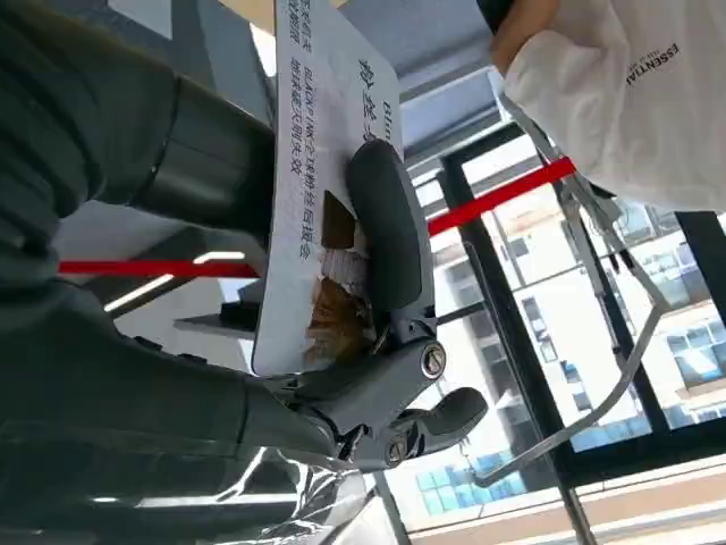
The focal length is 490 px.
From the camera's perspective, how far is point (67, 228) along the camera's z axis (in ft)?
7.178

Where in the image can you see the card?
[321,183]

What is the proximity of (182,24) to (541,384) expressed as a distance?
2.979 meters

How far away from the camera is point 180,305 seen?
2773 mm

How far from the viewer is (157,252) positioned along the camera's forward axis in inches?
103.98

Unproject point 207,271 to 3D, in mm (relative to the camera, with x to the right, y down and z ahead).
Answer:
(-332, -1, 1079)

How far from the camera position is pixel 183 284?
275.2 centimetres

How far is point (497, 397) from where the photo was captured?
11.287ft

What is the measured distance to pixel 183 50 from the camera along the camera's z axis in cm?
131.8

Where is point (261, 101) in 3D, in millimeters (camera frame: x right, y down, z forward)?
(-302, -513, 1501)

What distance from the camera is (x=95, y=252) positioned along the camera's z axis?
2527 mm

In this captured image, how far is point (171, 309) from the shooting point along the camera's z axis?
9.129 ft
